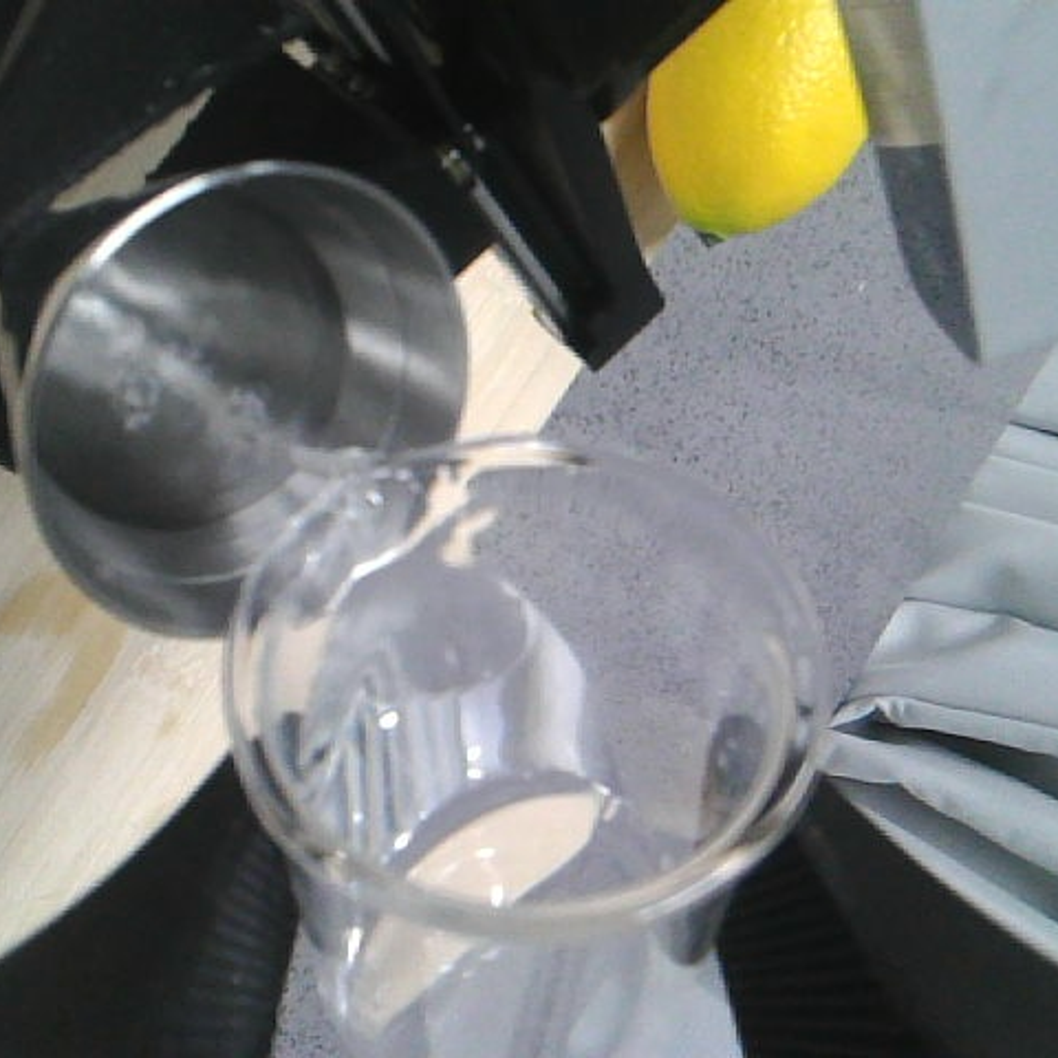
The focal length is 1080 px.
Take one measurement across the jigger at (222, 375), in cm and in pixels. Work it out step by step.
True size ≈ 4.6 cm
Opposite edges: (39, 530), (414, 215)
Apparent size = sqrt((414 - 39)^2 + (530 - 215)^2) = 490 px
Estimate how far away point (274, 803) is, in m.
0.091
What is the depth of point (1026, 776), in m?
0.528
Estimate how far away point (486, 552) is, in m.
0.117
